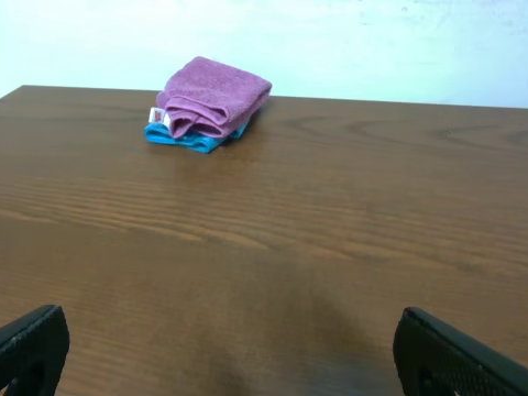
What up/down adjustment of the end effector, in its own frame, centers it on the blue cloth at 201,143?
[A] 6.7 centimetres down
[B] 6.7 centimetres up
[A] 6.7 centimetres down
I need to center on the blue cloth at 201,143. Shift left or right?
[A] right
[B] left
[B] left
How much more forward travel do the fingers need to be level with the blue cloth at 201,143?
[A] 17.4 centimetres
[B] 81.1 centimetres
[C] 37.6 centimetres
[C] 37.6 centimetres
